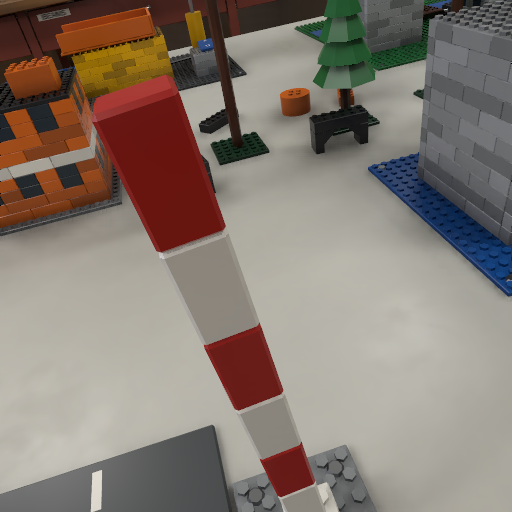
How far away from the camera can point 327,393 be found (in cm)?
19.9

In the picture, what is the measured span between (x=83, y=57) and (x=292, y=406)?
583 mm

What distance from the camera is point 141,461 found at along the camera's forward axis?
184mm

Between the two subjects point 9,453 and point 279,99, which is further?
point 279,99

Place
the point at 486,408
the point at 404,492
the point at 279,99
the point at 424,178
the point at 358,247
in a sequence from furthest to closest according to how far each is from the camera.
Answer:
1. the point at 279,99
2. the point at 424,178
3. the point at 358,247
4. the point at 486,408
5. the point at 404,492

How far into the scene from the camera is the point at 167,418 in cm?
20.2

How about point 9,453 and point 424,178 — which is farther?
point 424,178

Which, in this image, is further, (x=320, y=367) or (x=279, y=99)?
(x=279, y=99)

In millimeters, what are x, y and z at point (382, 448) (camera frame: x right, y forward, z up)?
(51, 176, -77)

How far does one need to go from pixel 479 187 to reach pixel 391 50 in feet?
1.302

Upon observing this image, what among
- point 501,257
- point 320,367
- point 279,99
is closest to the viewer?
point 320,367

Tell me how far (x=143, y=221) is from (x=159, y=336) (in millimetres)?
208

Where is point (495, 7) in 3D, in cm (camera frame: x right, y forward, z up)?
(14.0, 25.7, 14.5)

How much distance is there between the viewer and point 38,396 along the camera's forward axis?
224mm

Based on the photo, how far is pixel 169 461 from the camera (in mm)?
182

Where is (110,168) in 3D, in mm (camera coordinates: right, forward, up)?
(-138, 417, 83)

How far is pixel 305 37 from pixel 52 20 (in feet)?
4.523

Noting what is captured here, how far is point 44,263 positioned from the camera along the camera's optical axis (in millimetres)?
319

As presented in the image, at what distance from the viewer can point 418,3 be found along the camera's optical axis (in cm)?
56.8

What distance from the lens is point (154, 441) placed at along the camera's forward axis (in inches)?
7.63

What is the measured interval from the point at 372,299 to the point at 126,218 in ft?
0.682

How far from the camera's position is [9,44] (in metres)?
1.681

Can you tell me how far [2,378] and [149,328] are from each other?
8.1 centimetres
